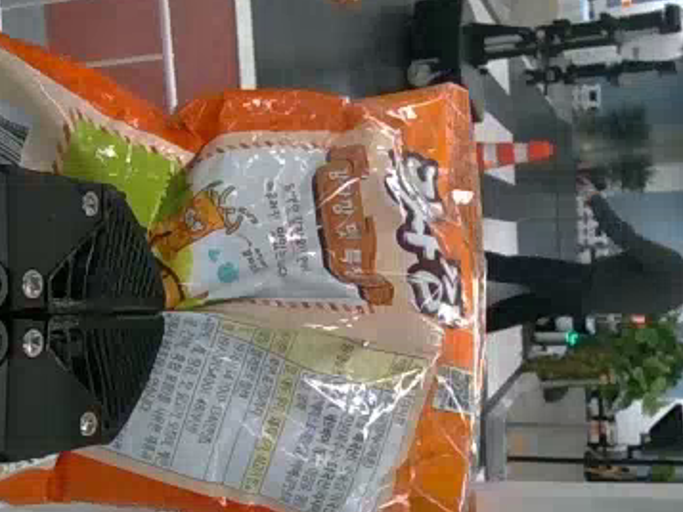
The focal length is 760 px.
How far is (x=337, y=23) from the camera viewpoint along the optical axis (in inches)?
123.49

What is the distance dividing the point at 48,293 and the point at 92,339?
14mm

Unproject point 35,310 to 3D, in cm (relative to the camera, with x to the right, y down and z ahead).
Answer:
(-5.2, 1.0, 13.4)

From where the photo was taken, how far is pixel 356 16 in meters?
3.344

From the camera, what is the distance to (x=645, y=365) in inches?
234.03

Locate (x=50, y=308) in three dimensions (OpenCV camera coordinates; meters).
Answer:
(-0.051, 0.009, 0.137)

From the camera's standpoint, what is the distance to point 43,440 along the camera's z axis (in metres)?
0.135

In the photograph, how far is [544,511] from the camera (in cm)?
23.7

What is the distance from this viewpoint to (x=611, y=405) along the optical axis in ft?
20.141

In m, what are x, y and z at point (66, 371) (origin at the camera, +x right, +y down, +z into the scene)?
(-0.049, 0.021, 0.140)

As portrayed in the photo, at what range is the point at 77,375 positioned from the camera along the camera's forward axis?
0.143 m

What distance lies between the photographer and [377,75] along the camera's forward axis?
3542mm

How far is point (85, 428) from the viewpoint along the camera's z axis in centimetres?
14.5
